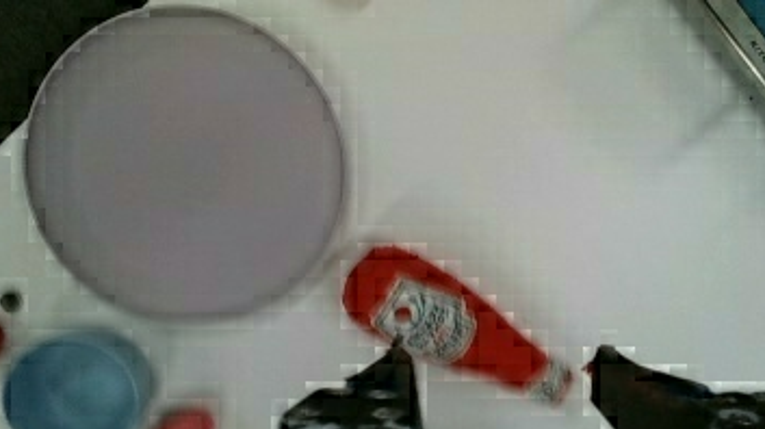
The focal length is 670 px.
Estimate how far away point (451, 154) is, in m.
0.561
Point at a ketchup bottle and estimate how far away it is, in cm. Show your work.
Pixel: (408, 302)
Edges: (353, 271), (568, 389)
Span in the image = sqrt((568 - 353)^2 + (389 - 271)^2) = 245 px
True span ≈ 19.5 cm
Distance = focal length * true span / span in the image = 670 * 19.5 / 245 = 53.3 cm
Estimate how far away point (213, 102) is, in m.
0.556
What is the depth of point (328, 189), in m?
0.563
